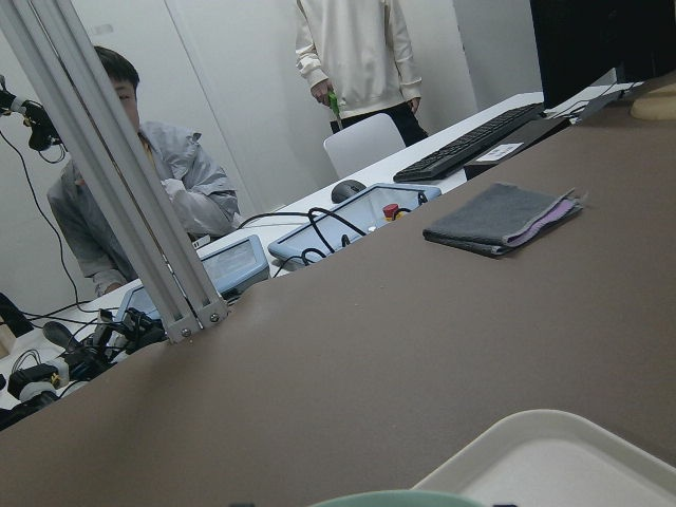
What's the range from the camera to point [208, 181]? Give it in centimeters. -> 138.6 centimeters
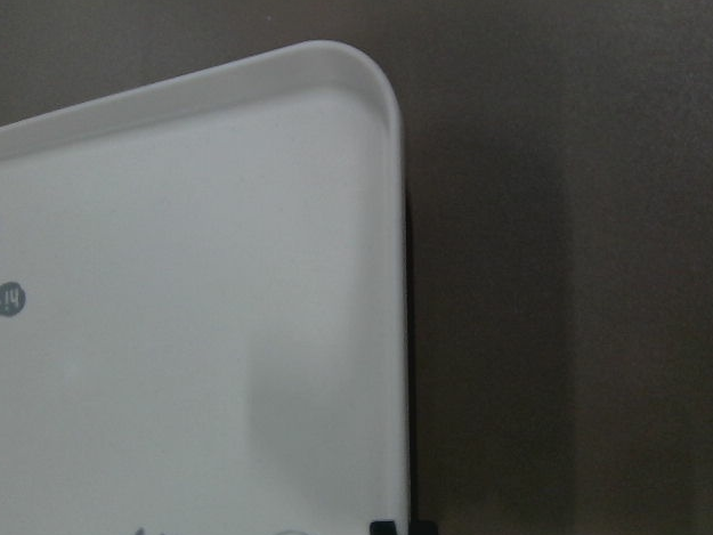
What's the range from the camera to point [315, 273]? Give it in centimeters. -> 19.4 centimeters
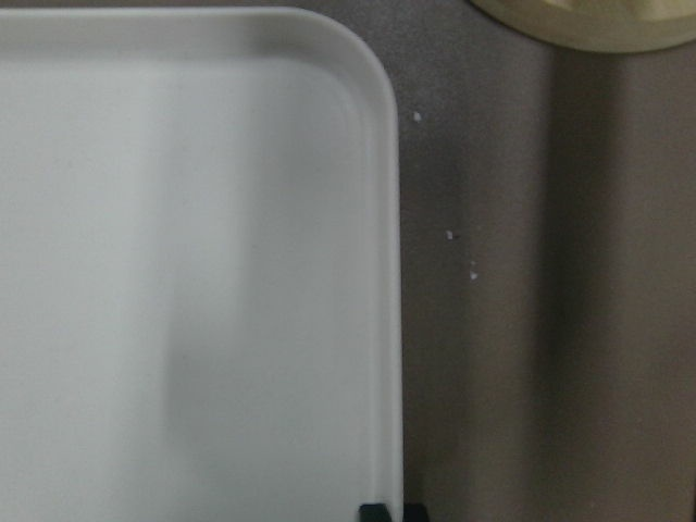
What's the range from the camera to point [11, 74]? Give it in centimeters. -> 16.4 centimeters
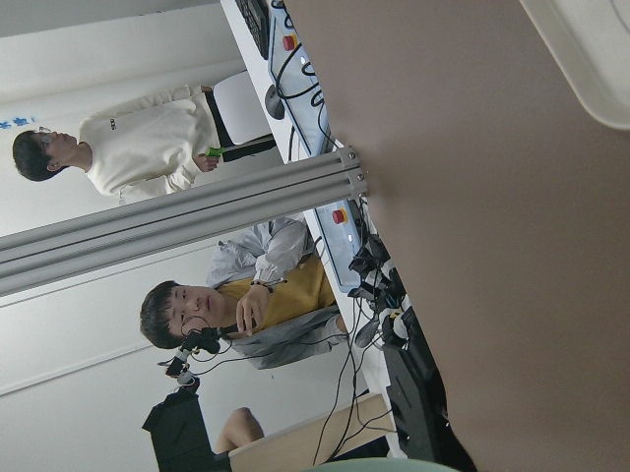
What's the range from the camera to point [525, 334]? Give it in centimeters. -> 36.2 centimeters
